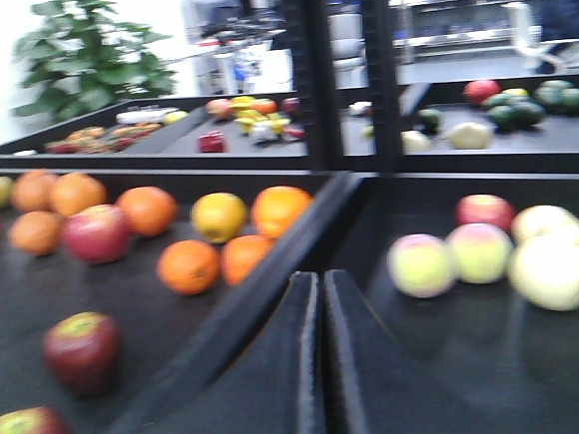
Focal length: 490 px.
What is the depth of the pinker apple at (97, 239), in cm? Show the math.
Real size ≈ 9.3 cm
Edges: (87, 208), (106, 263)
Size in pixels = sqrt((106 - 87)^2 + (263 - 208)^2) = 58 px
Depth = focal length * real size / size in pixels = 490 * 9.3 / 58 = 78.6 cm
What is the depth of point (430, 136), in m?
1.273
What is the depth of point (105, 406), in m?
0.506
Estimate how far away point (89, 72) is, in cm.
264.0
